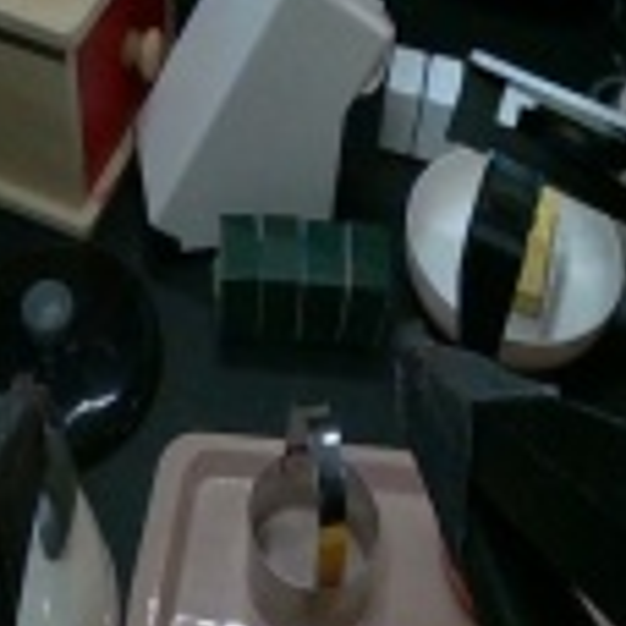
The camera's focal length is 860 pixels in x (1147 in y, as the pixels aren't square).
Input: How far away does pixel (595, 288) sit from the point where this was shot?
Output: ~471 millimetres.
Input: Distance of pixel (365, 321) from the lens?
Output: ~455 millimetres.
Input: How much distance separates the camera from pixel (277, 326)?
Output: ~458 millimetres.
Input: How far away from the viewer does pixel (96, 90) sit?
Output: ~460 millimetres.
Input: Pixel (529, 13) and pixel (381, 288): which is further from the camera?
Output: Pixel (529, 13).
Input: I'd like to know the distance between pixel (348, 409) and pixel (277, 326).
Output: ~50 millimetres.
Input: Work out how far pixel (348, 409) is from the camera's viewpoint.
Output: ~447 millimetres.
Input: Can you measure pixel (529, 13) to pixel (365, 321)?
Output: ~289 millimetres.
